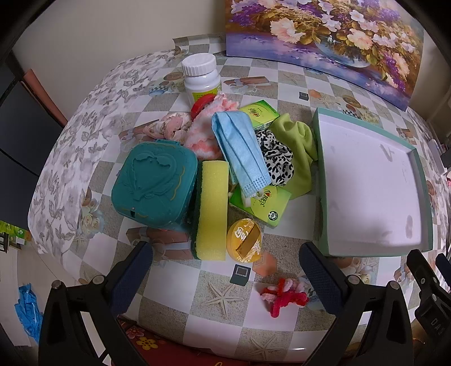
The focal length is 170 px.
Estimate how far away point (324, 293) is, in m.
0.068
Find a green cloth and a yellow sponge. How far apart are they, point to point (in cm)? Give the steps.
Green cloth: at (296, 135), depth ≈ 21.0 cm
Yellow sponge: at (209, 243), depth ≈ 13.9 cm
Difference in the image plane ≈ 16.3 cm
Depth difference = 21.0 − 13.9 = 7.1 cm
Straight-line distance = √(difference in the image plane² + depth difference²) = √(16.3² + 7.1²) = 17.8 cm
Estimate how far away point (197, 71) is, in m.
0.195
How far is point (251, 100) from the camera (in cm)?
28.7
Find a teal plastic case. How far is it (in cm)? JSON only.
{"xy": [154, 186], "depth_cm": 14.3}
